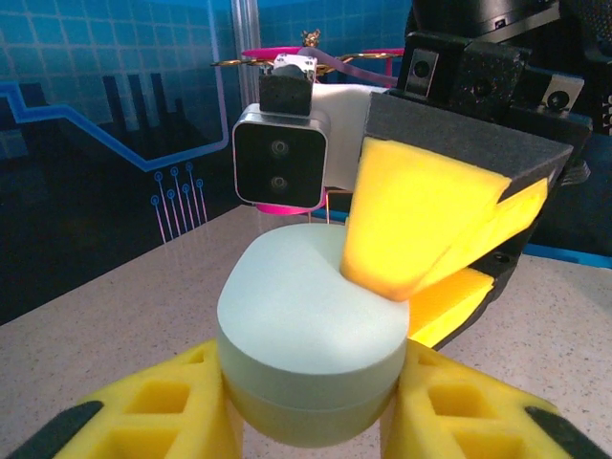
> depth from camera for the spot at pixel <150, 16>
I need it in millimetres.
603
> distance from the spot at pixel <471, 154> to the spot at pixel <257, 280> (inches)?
2.2
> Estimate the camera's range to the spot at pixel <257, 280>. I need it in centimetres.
7.8
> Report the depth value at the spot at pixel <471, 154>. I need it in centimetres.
8.5
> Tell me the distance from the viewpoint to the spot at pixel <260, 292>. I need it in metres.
0.074
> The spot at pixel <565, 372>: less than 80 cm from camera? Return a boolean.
True
